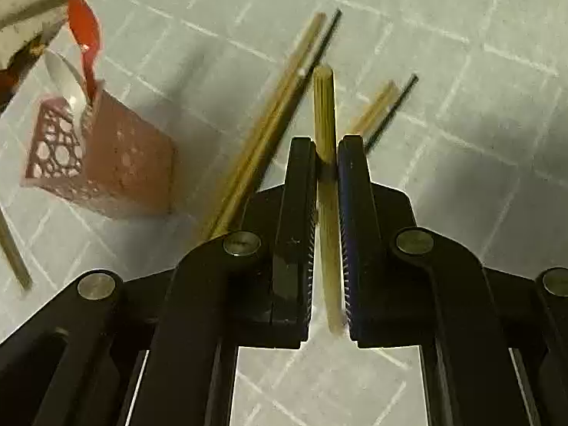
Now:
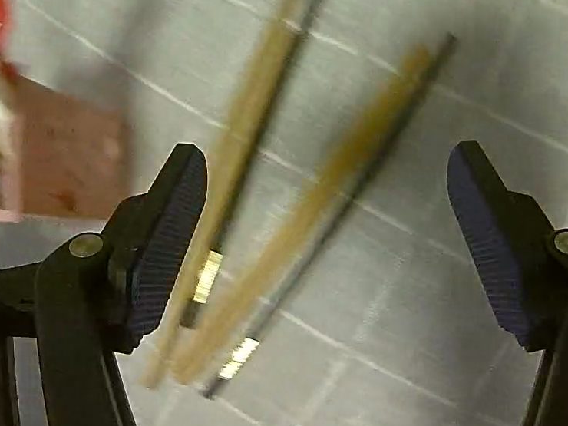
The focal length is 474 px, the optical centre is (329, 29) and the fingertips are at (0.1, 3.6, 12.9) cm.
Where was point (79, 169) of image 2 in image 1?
[138, 171]
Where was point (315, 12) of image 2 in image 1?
[318, 62]
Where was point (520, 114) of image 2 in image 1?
[464, 133]
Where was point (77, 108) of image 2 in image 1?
[142, 126]
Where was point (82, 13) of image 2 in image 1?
[146, 64]
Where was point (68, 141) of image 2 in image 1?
[132, 150]
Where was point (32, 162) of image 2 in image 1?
[102, 161]
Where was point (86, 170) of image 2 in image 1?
[143, 173]
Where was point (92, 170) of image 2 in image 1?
[146, 171]
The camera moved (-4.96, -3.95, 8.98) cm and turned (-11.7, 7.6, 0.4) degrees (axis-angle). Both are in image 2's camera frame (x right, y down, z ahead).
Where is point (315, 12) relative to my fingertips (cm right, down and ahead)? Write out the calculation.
Match in image 1: (318, 62)
Lens distortion: small
With the camera's turn undone = (318, 62) rotated by (11.7, -7.6, -0.4) degrees = (254, -35)
Disparity in x = 254 - 315 = -61 px
Pixels from centre = 254 - 329 = -75 px
Depth = (focal length * move right - pixels from centre * move ahead) / disparity = (474 * (-4.96) - (-75) * 8.98) / (-61) = (-2351.04 - (-673.5)) / (-61) = -1677.54 / (-61) = 27.5 cm
Right of the camera = (x - centre x) * depth / focal length = (315 - 329) * 27.5 / 474 = -0.8 cm
Down from the camera = (y - centre y) * depth / focal length = (12 - 29) * 27.5 / 474 = -1.0 cm
From the fingertips = (right, down, depth) - fingertips = (-0.8, -1.0, 27.5) - (0.1, 3.6, 12.9) = (-0.9, -4.6, 14.6) cm
Between the fingers? no
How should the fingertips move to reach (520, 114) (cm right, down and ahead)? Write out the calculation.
Match in image 1: (464, 133)
Lens distortion: noticeable, but triangulation still works here
With the camera's turn undone = (464, 133) rotated by (11.7, -7.6, -0.4) degrees = (396, 32)
Disparity in x = 396 - 520 = -124 px
Pixels from centre = 396 - 329 = 67 px
Depth = (focal length * move right - pixels from centre * move ahead) / disparity = (474 * (-4.96) - 67 * 8.98) / (-124) = (-2351.04 - 601.66) / (-124) = -2952.7 / (-124) = 23.8 cm
Right of the camera: about 10.3 cm
Down from the camera: about 4.6 cm
From the fingertips = (right, down, depth) - fingertips = (10.3, 4.6, 23.8) - (0.1, 3.6, 12.9) = (10.2, 1.0, 10.9) cm
Between the fingers? no
